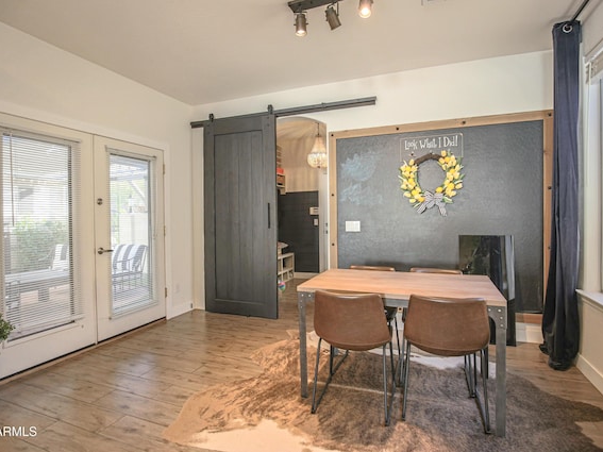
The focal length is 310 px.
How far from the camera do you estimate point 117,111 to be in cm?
352

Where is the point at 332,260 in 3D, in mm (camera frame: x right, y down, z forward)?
(385, 424, 3909)

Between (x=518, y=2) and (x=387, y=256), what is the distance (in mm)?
2505

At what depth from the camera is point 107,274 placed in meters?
3.43

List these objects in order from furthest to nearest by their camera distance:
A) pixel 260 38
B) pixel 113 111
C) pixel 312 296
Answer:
pixel 113 111, pixel 260 38, pixel 312 296

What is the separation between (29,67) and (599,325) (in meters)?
5.08

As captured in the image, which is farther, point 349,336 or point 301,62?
point 301,62

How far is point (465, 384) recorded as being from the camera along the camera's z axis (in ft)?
7.90

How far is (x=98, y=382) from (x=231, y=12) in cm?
316

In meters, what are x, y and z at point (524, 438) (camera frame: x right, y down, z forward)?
(1.30, 1.24, 1.82)

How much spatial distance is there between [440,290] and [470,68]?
259 cm

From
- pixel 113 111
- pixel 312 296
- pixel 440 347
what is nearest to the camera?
pixel 440 347

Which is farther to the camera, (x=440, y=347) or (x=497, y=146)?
(x=497, y=146)

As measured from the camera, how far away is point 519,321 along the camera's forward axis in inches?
126

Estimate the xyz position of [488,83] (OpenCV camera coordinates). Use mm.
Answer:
(1960, -1491, 3281)

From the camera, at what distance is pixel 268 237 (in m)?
4.11

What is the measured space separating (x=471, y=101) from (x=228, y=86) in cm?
283

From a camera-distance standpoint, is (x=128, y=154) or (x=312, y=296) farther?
(x=128, y=154)

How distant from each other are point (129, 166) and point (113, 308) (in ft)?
5.37

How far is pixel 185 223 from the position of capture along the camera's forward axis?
14.9ft

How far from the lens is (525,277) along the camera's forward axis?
3.19 metres

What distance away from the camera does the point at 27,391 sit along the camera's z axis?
2.42 m

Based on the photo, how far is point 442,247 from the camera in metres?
3.44
